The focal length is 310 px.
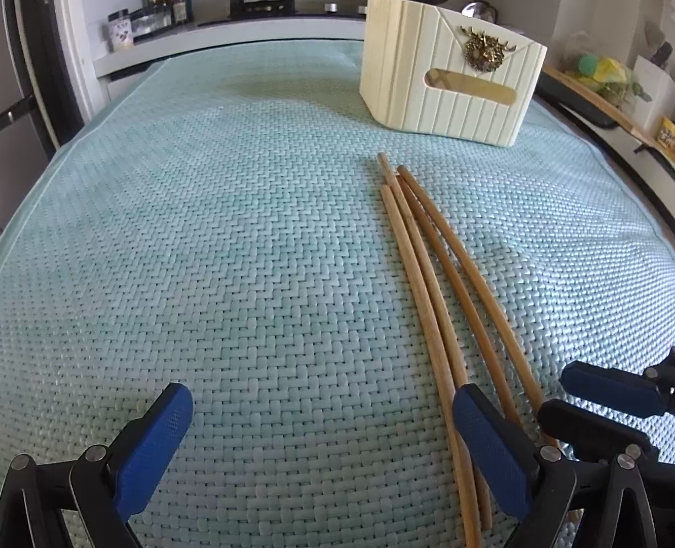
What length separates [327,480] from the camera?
0.094 metres

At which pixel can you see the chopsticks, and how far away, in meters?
[430,286], 0.149 meters

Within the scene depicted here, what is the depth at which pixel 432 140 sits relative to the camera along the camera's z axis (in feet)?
0.853

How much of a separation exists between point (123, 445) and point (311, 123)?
0.273m

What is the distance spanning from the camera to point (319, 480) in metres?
0.093

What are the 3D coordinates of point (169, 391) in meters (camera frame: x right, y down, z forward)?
(-0.058, 0.040, 0.092)

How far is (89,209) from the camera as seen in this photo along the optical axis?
178 mm

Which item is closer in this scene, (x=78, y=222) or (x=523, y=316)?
(x=523, y=316)

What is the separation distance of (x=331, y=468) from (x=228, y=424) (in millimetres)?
42

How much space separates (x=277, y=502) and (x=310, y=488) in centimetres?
1.3

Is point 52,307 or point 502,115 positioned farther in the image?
point 502,115

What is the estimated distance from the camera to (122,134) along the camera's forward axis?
0.253 meters

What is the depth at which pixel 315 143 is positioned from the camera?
0.776 feet

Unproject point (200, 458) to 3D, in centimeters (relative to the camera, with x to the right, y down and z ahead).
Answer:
(-5.1, 6.8, 9.3)

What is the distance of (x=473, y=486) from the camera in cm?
9.0

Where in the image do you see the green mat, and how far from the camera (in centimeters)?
(221, 265), 15.2 centimeters

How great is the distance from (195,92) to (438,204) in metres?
0.336

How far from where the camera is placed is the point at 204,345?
12.4 cm

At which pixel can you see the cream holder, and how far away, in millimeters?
[450,88], 228 millimeters

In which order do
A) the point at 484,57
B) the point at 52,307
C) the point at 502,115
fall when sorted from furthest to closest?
the point at 502,115, the point at 484,57, the point at 52,307
